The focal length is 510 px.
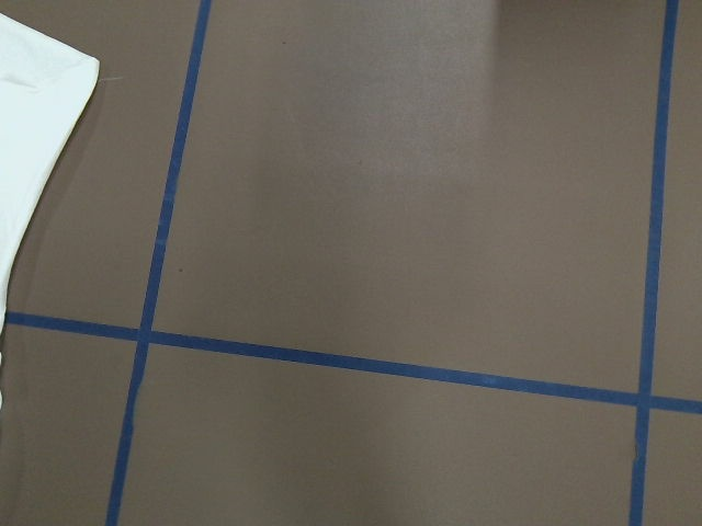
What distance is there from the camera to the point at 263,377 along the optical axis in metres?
0.41

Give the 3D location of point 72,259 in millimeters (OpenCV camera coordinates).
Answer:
(-234, -2, 424)

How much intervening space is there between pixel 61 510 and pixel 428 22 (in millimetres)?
502

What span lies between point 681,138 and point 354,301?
0.994 feet

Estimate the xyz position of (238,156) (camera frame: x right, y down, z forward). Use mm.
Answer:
(-96, -89, 430)

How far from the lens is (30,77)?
1.458 feet

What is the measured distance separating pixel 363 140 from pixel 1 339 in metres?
0.34

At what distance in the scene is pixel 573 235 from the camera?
413 millimetres

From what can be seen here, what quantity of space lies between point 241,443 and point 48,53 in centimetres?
37.7

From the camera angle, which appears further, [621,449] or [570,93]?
[570,93]

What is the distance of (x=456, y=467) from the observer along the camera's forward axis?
39.4 cm

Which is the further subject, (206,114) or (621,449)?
(206,114)

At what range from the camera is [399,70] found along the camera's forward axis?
43.4 centimetres

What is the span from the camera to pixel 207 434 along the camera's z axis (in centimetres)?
40.3

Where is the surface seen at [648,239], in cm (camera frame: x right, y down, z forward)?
(24.0, -1.8, 41.0)

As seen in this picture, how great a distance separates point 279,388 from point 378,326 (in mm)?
94

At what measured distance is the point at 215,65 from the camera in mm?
440

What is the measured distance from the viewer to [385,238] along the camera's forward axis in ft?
1.37

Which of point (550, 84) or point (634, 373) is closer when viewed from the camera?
point (634, 373)

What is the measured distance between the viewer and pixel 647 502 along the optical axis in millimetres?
387

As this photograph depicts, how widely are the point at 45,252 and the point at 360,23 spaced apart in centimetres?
33.2
